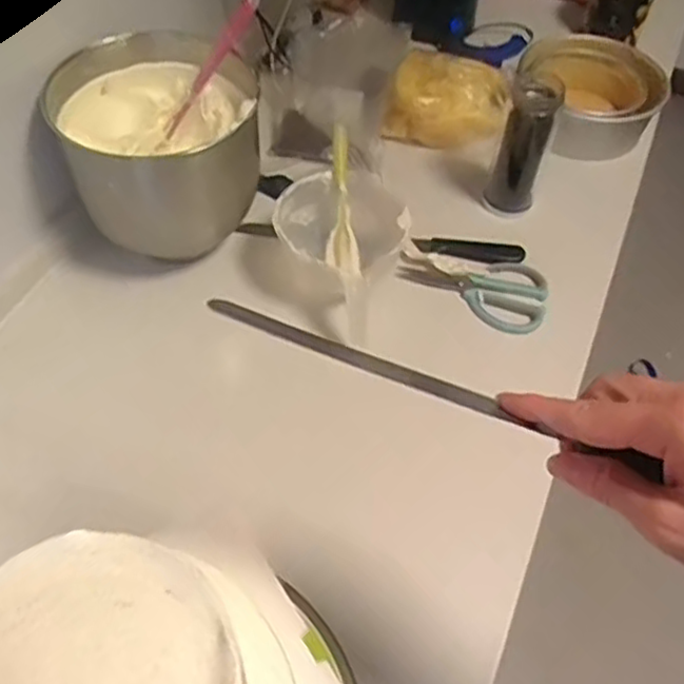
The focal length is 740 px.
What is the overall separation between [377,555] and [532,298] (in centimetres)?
38.0

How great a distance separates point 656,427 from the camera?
321 millimetres

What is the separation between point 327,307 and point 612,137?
0.527 m

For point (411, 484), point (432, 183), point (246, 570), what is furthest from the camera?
point (432, 183)

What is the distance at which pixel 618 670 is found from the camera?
4.656 ft

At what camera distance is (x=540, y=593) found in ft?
4.756

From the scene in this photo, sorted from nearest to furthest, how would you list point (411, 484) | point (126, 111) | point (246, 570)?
point (246, 570) → point (411, 484) → point (126, 111)

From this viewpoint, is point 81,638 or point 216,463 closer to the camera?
point 81,638

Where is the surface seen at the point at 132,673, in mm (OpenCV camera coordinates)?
(-100, 158, 349)

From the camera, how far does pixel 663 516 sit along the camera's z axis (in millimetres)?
314

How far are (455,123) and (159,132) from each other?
17.28 inches

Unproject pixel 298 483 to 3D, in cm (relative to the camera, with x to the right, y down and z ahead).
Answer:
(-4.2, 13.6, 70.9)

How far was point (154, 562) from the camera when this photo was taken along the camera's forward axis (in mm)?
380

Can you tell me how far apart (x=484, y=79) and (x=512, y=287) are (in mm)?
352

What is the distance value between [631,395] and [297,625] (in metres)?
0.307

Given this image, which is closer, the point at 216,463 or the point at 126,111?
the point at 216,463

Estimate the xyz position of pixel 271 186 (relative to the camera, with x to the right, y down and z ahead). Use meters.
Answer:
(-0.094, -0.208, 0.981)

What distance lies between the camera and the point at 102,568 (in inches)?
14.87

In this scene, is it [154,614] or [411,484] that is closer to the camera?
[154,614]

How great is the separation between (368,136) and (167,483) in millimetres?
560

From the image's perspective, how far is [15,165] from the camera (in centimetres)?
80.3

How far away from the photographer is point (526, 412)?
0.361 metres

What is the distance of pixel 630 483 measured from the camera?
1.099 feet
